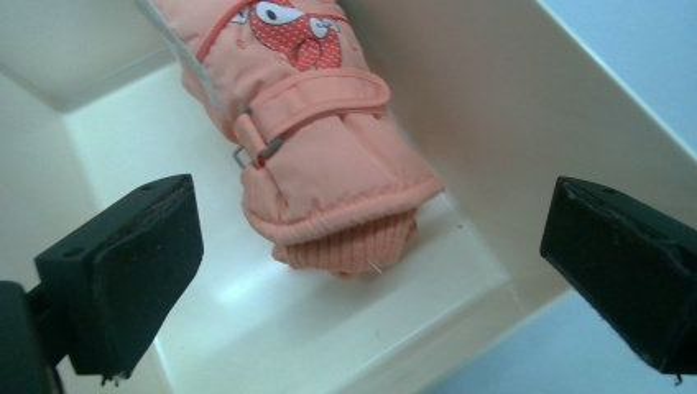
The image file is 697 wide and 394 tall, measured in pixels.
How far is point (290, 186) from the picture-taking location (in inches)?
5.79

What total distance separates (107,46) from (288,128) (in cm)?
19.8

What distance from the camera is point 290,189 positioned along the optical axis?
0.147 m

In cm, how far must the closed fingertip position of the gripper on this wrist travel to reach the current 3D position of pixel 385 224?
4.5

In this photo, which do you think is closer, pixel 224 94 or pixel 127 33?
pixel 224 94

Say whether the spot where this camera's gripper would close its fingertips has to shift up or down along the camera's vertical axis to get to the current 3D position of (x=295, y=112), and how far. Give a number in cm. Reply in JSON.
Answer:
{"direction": "up", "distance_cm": 4.2}

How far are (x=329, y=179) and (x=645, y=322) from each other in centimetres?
10.5

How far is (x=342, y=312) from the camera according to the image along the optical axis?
21.4 centimetres

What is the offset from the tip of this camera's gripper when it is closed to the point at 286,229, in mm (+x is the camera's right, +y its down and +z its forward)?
(-36, 7, 38)

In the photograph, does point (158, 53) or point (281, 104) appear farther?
point (158, 53)

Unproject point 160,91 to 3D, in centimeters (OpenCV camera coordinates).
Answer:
(-13.9, -7.9, 26.3)

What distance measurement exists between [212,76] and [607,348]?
26.0cm

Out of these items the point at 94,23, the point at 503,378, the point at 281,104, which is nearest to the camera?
the point at 281,104

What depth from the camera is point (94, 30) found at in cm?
24.2

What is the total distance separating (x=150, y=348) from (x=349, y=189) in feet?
0.525

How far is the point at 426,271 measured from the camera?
0.221m

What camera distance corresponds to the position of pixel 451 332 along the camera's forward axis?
21.0cm

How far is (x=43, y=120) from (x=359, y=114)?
22.7 cm

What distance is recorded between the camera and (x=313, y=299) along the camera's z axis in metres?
0.217

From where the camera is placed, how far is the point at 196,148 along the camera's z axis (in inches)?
9.79

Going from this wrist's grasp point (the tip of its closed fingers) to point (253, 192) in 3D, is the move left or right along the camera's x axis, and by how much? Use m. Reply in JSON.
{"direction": "left", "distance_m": 0.052}

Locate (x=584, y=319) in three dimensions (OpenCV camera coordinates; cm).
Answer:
(14.2, 7.4, 21.1)

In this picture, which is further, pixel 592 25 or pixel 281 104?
pixel 592 25

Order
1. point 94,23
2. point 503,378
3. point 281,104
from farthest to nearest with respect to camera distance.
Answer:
point 94,23, point 503,378, point 281,104

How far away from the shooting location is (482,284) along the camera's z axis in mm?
219

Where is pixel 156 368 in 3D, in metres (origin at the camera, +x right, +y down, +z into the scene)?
(-0.109, 0.100, 0.204)

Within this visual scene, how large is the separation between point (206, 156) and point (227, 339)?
12.1cm
